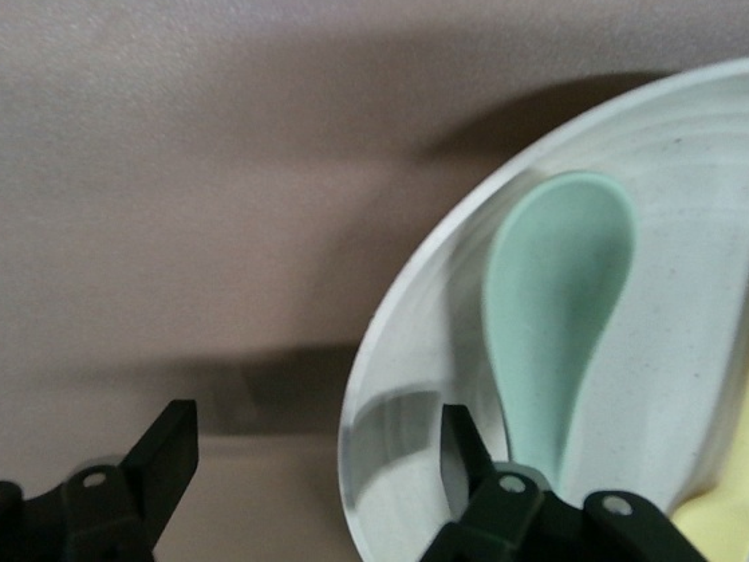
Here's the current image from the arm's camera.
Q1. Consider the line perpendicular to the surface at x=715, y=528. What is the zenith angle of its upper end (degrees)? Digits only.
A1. 8

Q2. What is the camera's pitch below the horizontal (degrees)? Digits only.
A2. 67

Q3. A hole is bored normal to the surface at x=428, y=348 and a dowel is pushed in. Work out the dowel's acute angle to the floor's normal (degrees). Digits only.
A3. 15

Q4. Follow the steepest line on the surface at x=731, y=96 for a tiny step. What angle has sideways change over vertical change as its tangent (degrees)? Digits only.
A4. 71

